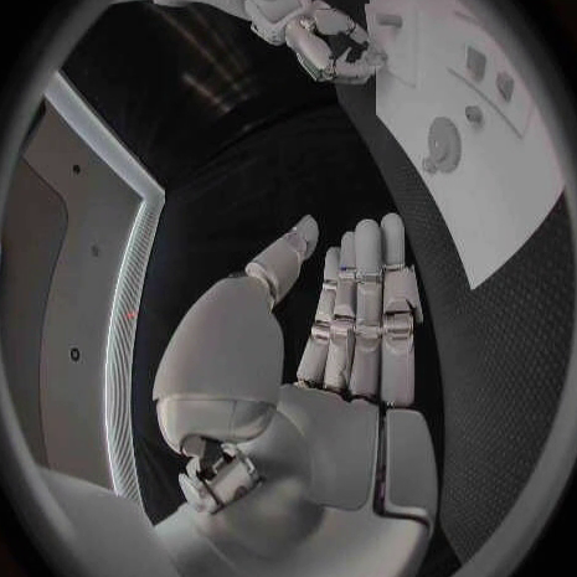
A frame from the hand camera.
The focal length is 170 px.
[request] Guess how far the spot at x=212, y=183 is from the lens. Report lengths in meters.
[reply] Somewhere near 1.091 m.
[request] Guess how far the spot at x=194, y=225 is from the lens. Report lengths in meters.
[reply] Somewhere near 1.032 m.
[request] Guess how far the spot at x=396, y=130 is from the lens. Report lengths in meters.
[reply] Somewhere near 0.244 m.
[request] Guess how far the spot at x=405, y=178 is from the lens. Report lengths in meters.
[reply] Somewhere near 0.283 m.
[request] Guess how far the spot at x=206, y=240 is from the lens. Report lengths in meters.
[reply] Somewhere near 0.929 m.
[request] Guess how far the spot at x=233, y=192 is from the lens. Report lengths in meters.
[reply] Somewhere near 0.951 m.
